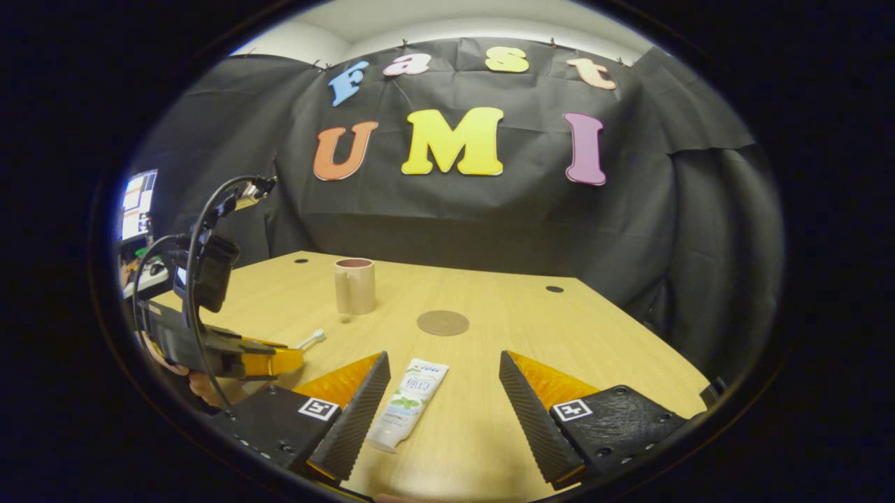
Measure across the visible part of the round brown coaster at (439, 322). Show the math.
True size ~ 9.2 cm
Opposite edges: (417, 323), (468, 323)
Apparent size = 468 - 417 = 51 px
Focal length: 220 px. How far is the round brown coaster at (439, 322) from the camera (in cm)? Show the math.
Distance from the camera = focal length * true size / apparent size = 220 * 9.2 / 51 = 39.7 cm
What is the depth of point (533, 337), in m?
0.338
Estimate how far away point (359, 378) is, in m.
0.101
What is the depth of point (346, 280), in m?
0.343
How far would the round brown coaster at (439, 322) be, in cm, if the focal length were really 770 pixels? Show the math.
Distance from the camera = focal length * true size / apparent size = 770 * 9.2 / 51 = 138.9 cm
